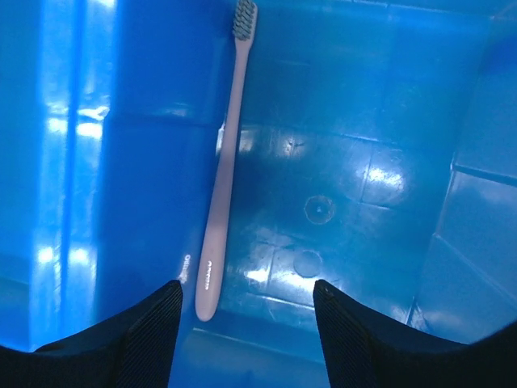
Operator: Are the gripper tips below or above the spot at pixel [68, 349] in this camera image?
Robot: Above.
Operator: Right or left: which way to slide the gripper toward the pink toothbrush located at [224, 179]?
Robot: Left.
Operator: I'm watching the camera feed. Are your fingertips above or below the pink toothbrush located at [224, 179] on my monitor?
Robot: Below.
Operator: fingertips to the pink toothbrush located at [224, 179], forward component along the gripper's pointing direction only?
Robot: 0.071 m.
